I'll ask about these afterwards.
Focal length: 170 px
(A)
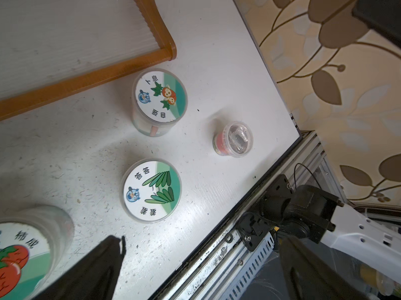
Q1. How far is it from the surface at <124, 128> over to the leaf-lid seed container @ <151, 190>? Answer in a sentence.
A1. The distance from the surface at <124, 128> to the leaf-lid seed container @ <151, 190> is 13.6 cm.

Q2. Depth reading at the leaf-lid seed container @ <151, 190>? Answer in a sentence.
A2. From the lens, the leaf-lid seed container @ <151, 190> is about 22.8 cm away.

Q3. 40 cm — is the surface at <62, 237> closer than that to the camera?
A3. yes

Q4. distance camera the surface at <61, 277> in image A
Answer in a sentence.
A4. The depth of the surface at <61, 277> in image A is 6.6 cm.

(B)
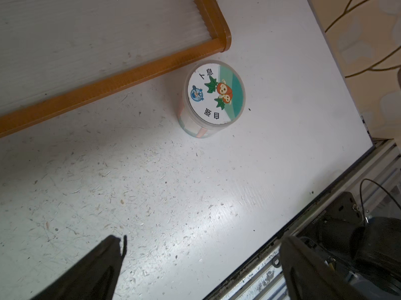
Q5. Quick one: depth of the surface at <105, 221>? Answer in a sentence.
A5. The surface at <105, 221> sits 24.3 cm from the camera.

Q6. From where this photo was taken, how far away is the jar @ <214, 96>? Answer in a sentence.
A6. The jar @ <214, 96> is at a depth of 21.0 cm.

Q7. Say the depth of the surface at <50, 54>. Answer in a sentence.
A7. The surface at <50, 54> sits 24.2 cm from the camera.

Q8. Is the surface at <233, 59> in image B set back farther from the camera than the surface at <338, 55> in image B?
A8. no

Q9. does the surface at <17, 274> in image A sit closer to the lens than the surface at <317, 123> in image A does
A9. yes

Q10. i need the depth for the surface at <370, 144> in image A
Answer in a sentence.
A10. The surface at <370, 144> in image A has a depth from the camera of 45.8 cm.

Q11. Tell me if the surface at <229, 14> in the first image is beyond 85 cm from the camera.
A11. no

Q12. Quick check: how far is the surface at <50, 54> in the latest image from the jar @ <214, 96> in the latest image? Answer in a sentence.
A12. The 3D distance between the surface at <50, 54> in the latest image and the jar @ <214, 96> in the latest image comes to 24.3 cm.

